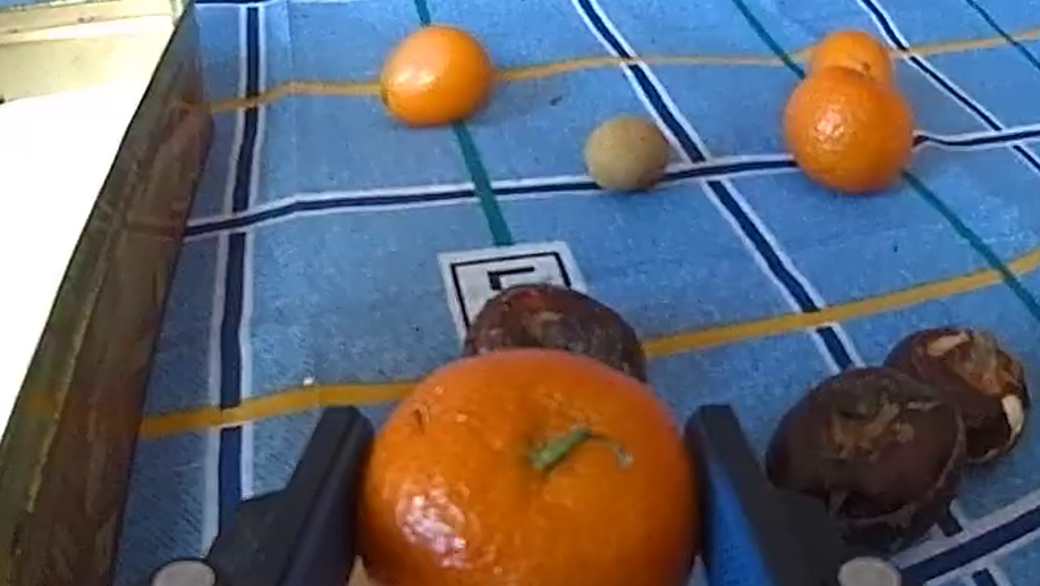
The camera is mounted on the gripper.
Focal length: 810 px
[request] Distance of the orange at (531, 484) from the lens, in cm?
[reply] 9.2 cm.
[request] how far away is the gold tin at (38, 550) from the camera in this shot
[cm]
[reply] 10.8 cm.
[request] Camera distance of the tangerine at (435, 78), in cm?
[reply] 27.8 cm.
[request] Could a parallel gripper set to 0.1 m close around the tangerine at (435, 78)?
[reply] Yes.
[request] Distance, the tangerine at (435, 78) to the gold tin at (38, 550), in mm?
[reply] 205 mm.
